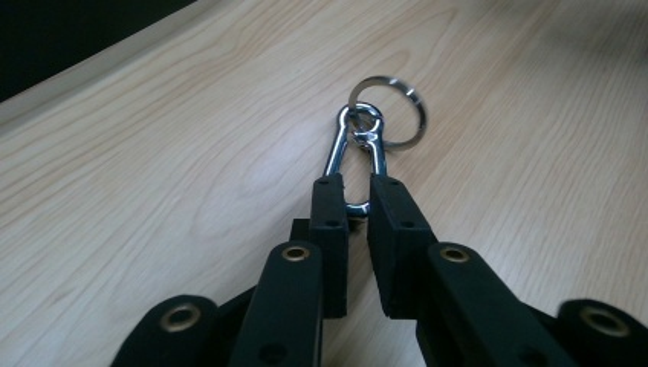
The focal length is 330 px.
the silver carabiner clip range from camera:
118 millimetres
